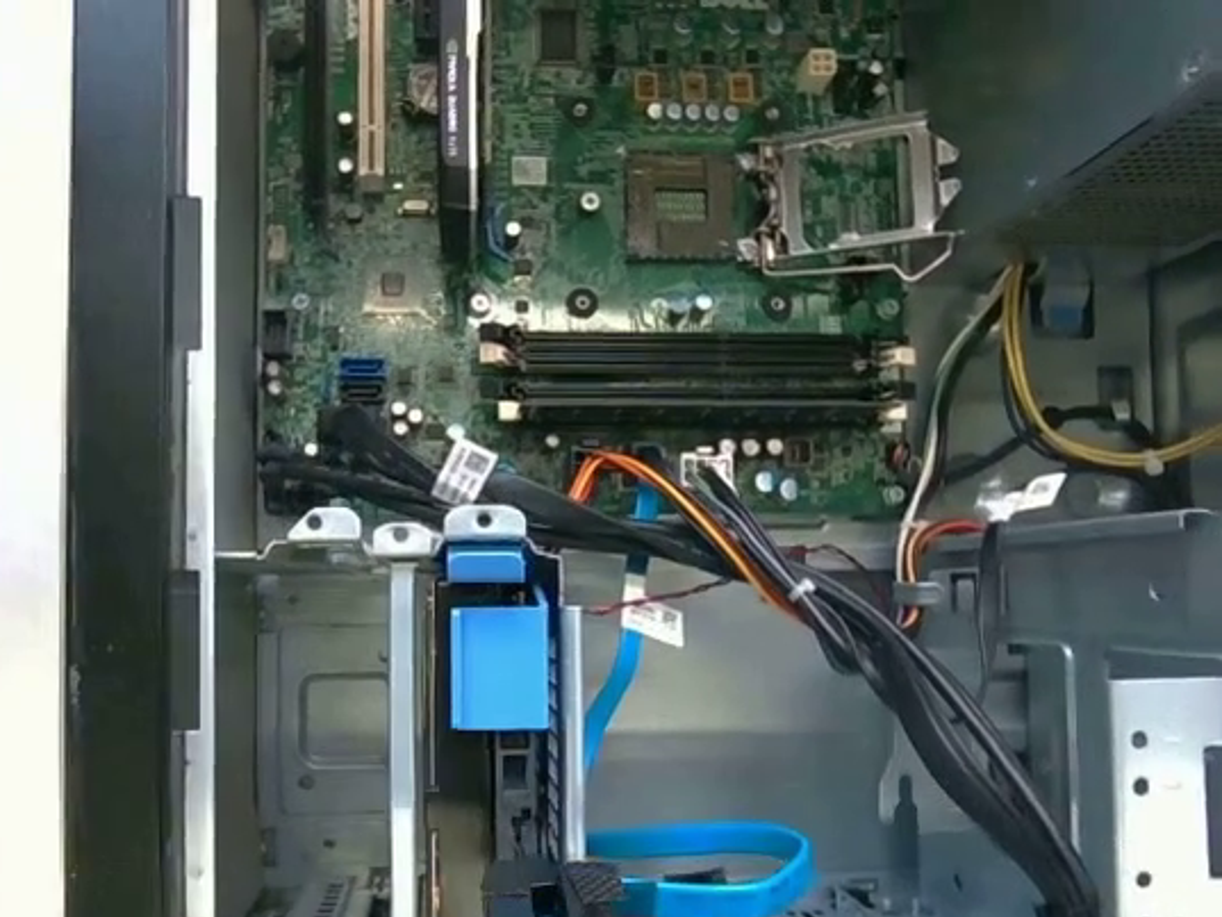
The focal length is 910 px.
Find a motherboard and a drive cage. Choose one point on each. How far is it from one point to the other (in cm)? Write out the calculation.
Motherboard: pixel (676, 228), depth: about 34.1 cm
Drive cage: pixel (324, 686), depth: about 34.4 cm
Difference in the image plane: about 22.0 cm
Depth difference = 34.4 - 34.1 = 0.3 cm
Total distance = sqrt(difference in the image plane^2 + depth difference^2) = sqrt(22.0^2 + 0.3^2) = 22.0 cm
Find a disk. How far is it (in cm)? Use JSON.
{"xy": [494, 661], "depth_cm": 19.2}
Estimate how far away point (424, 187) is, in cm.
33.9
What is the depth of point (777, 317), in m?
0.342
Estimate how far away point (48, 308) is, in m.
0.350
